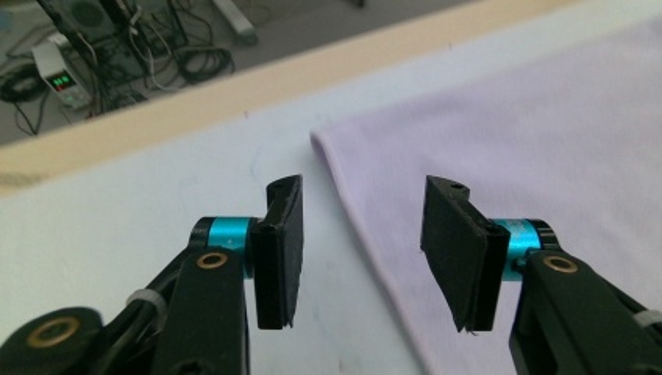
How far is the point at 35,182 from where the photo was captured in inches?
10.32

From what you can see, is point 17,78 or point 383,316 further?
point 17,78

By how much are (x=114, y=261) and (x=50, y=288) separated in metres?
0.04

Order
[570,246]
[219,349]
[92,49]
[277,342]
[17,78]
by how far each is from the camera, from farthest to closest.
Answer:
[17,78] → [92,49] → [570,246] → [277,342] → [219,349]

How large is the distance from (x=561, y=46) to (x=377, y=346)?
0.32 meters

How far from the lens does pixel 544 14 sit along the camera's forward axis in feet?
1.14

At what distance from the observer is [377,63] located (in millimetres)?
312

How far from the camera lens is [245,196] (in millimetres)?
233

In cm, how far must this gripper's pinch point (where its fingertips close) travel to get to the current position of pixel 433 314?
10.5

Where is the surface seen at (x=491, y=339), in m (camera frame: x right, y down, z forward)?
(0.084, 0.080, 0.176)

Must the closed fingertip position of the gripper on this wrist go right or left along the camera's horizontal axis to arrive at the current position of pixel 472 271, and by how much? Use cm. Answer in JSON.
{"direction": "right", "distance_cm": 2.1}

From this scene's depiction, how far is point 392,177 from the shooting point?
0.24 m

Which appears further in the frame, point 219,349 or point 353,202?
point 353,202

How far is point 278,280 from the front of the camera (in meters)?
0.07

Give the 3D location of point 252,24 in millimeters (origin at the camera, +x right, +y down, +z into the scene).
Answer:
(-349, -721, 1489)

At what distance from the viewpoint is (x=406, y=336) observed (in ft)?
0.59

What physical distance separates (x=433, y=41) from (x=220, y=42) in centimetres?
130.6

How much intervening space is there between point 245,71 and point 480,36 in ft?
3.72

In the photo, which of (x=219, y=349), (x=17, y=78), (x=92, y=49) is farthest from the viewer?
(x=17, y=78)

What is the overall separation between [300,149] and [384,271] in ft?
0.36

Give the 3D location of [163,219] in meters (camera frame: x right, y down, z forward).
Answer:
(-0.112, 0.021, 0.225)

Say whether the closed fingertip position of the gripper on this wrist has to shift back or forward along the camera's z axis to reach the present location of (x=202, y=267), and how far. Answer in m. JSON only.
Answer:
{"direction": "back", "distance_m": 0.048}

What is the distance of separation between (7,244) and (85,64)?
4.522 ft

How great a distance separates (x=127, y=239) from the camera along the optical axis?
0.22 m

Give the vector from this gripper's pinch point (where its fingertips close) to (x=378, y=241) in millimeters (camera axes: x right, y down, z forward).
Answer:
(20, 26, 97)

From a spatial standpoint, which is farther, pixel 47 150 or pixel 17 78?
pixel 17 78

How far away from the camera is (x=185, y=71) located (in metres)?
1.31
